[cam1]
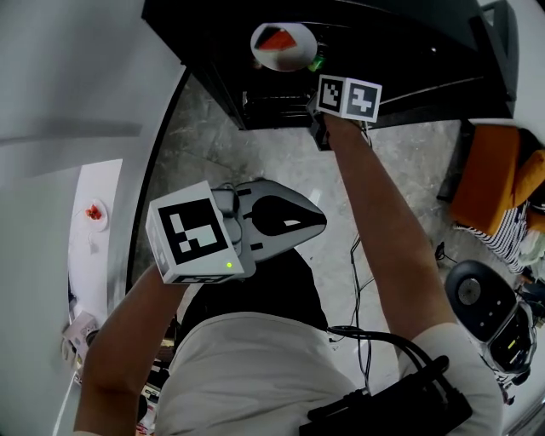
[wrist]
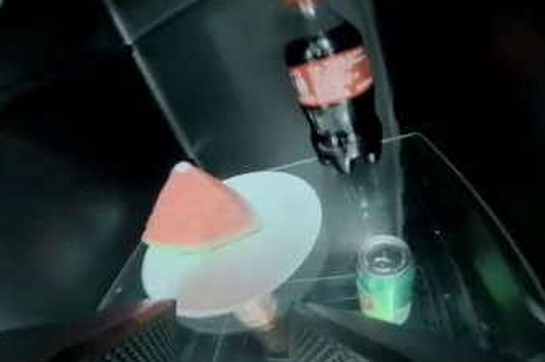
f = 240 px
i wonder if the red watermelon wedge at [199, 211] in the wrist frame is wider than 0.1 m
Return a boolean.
false
